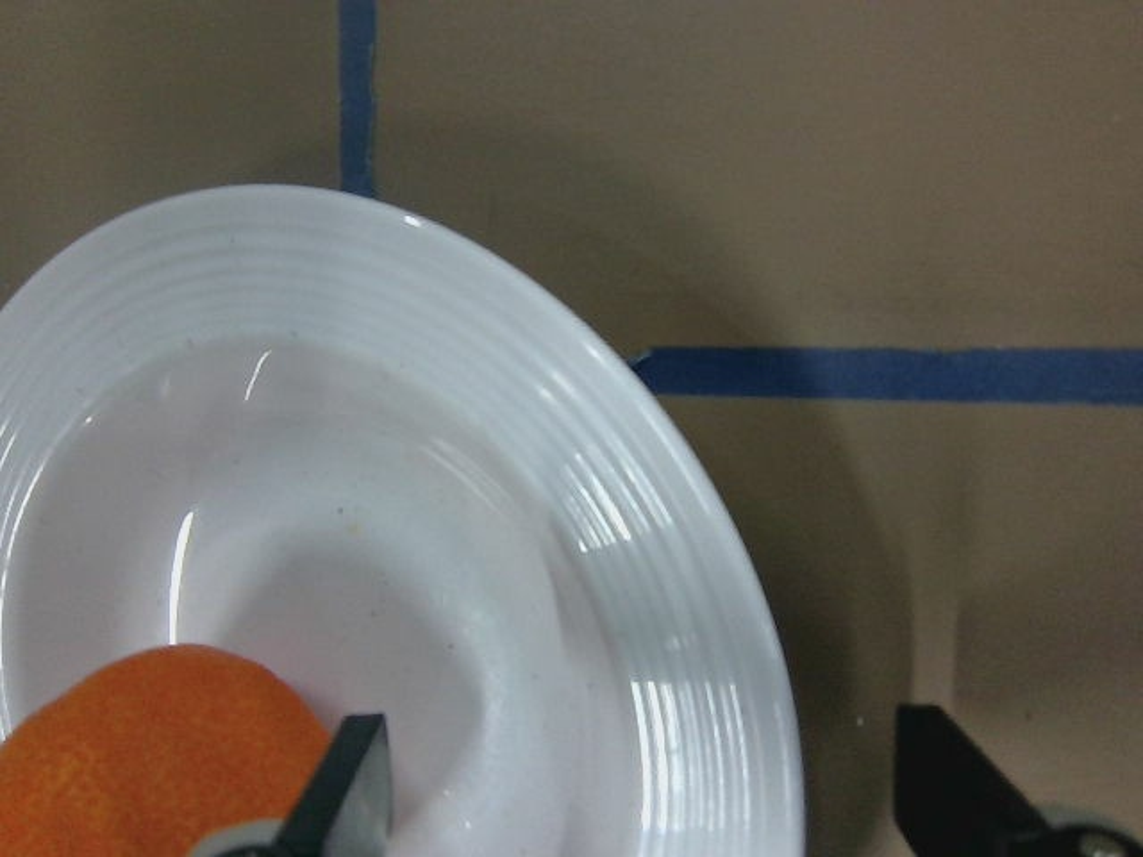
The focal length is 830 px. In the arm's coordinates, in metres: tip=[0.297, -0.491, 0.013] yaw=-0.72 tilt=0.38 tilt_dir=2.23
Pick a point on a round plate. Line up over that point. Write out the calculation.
Round plate: at (311, 441)
Going straight down, the gripper lands at: (638, 732)
Gap right in the image: about -0.074 m
Gap up in the image: about 0.057 m
Image right, in the arm's axes = (cos(yaw), sin(yaw)) = (cos(-0.72), sin(-0.72)) = (0.752, -0.659)
Image up, in the arm's axes = (-sin(yaw), cos(yaw)) = (0.659, 0.752)
Move = gap right * image right + gap up * image up = -0.074 * (0.752, -0.659) + 0.057 * (0.659, 0.752) = (-0.018, 0.092) m
Goal = tip + move = (0.297, -0.491) + (-0.018, 0.092) = (0.279, -0.399) m
Distance to move = sqrt((-0.018)^2 + 0.092^2) = 0.094 m
Lined up to begin with (within 0.02 m)? 0.094 >= 0.02, so no
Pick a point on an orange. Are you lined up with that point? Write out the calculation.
Orange: at (184, 741)
Going straight down, the gripper lands at: (638, 732)
Gap right in the image: about -0.081 m
Gap up in the image: about 0.000 m
Image right, in the arm's axes = (cos(yaw), sin(yaw)) = (cos(-0.72), sin(-0.72)) = (0.752, -0.659)
Image up, in the arm's axes = (-sin(yaw), cos(yaw)) = (0.659, 0.752)
Move = gap right * image right + gap up * image up = -0.081 * (0.752, -0.659) + 0.000 * (0.659, 0.752) = (-0.061, 0.053) m
Goal = tip + move = (0.297, -0.491) + (-0.061, 0.053) = (0.236, -0.438) m
Distance to move = sqrt((-0.061)^2 + 0.053^2) = 0.081 m
Lined up (within 0.02 m)? 0.081 >= 0.02, so no
